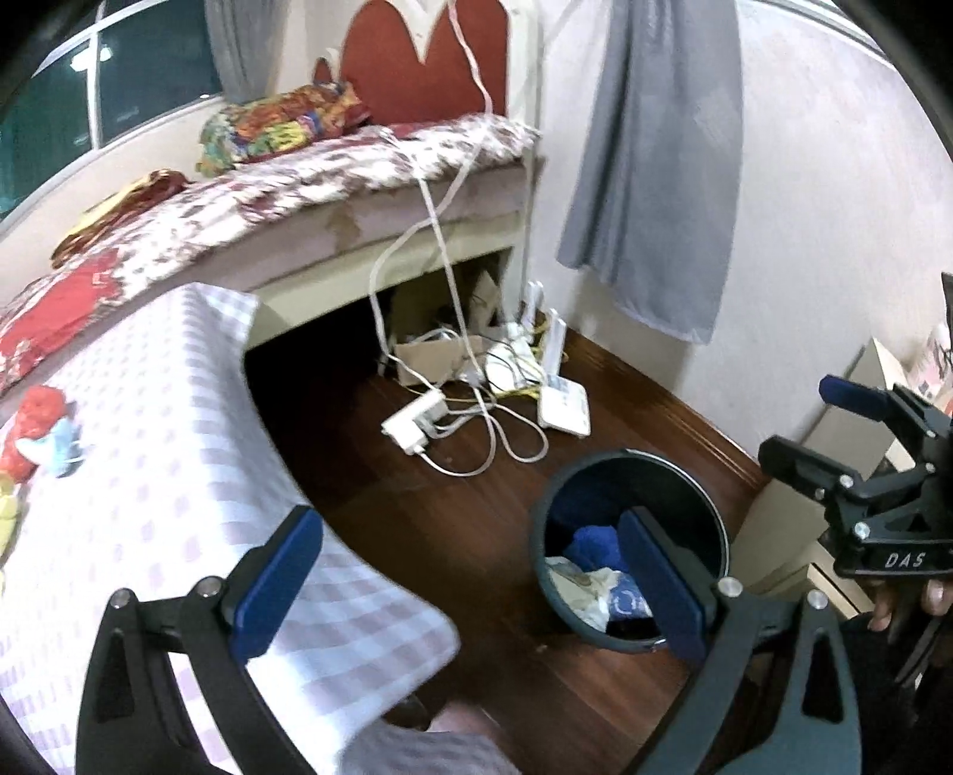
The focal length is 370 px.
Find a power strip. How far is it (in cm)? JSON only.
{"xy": [414, 421], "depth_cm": 70.5}
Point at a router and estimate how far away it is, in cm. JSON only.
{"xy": [563, 406], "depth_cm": 74.5}
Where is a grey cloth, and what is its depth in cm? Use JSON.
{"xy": [656, 179], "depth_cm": 37.1}
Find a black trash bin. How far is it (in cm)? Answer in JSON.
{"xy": [632, 461], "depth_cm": 41.0}
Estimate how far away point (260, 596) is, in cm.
6.6
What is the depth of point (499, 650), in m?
0.455
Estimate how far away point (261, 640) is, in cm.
6.3
